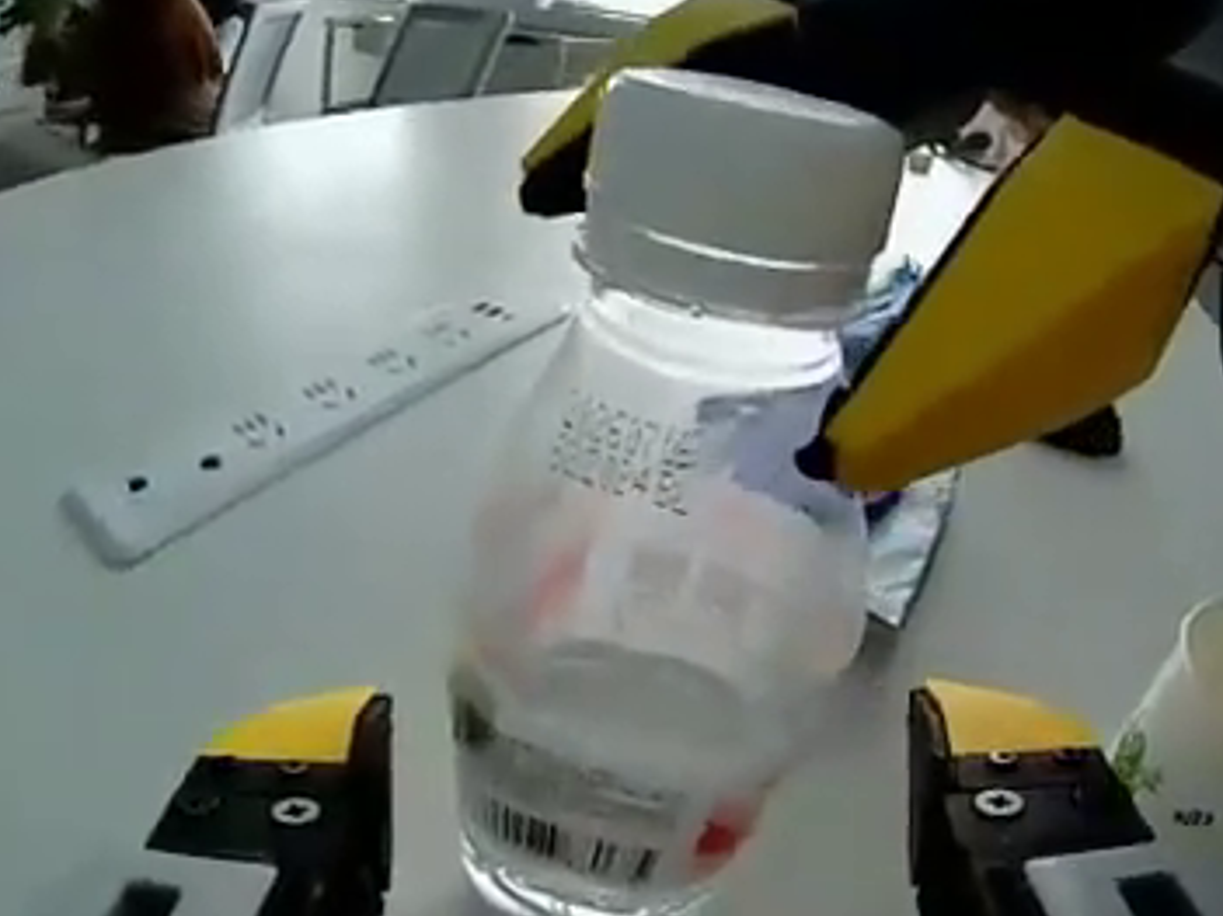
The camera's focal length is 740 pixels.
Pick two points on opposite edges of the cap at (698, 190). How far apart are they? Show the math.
Real size ~ 3.1 cm
Edges: (589, 169), (887, 228)
Apparent size = sqrt((887 - 589)**2 + (228 - 169)**2) = 304 px
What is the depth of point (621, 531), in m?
0.074
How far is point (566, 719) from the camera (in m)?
0.082
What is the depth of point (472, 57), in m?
1.254
